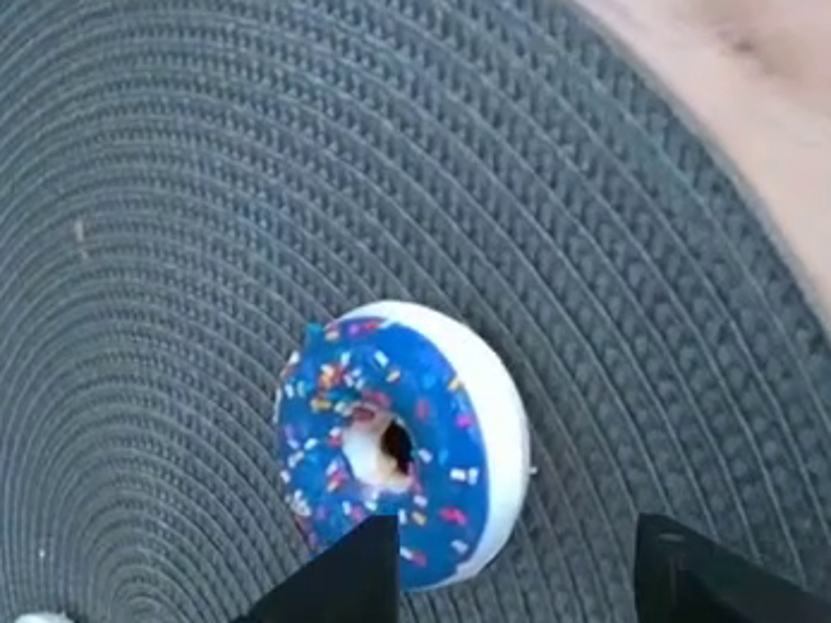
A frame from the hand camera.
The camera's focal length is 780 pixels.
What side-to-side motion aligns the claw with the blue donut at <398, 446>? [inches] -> 0.8in to the left
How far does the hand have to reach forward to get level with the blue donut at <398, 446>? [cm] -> 2.7cm
